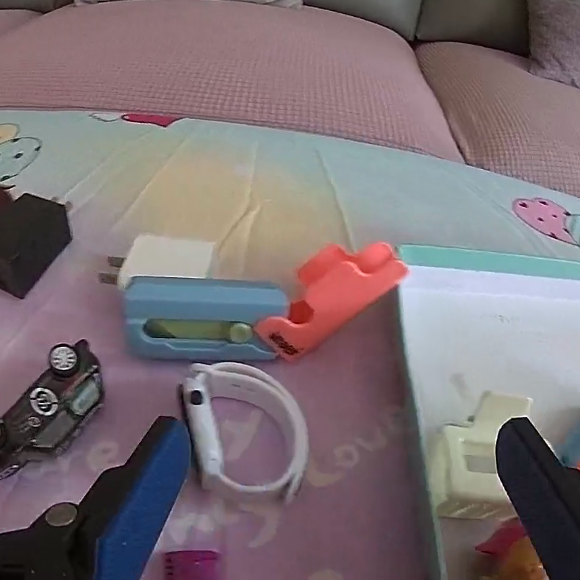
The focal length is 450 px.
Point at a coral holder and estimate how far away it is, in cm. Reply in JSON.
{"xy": [339, 294], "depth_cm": 19.3}
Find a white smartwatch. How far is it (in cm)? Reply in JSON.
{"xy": [243, 434], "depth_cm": 18.0}
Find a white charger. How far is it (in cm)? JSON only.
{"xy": [166, 261], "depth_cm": 20.2}
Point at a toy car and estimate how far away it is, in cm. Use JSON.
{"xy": [41, 412], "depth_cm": 13.9}
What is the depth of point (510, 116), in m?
0.497
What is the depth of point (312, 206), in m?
0.279
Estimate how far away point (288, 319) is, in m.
0.197
